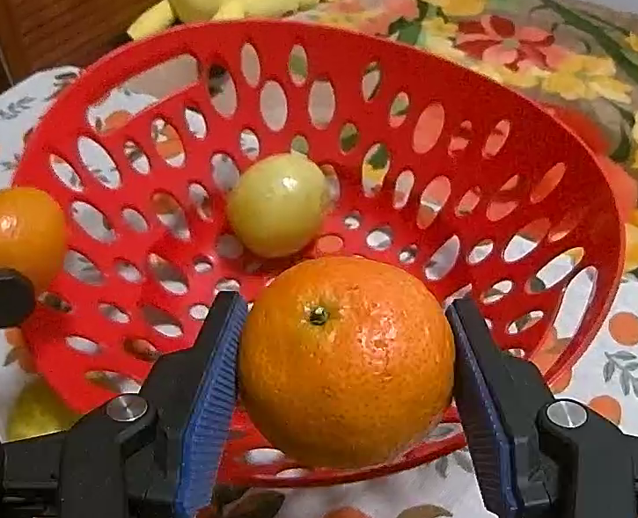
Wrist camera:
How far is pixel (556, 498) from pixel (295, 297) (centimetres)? 6.2 centimetres
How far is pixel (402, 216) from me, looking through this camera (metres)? 0.297 metres
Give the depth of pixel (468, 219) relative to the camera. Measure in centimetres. 26.1 centimetres
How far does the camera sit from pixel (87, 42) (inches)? 33.8 inches
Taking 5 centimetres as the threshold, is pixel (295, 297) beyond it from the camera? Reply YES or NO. YES
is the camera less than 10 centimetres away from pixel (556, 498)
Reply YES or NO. YES
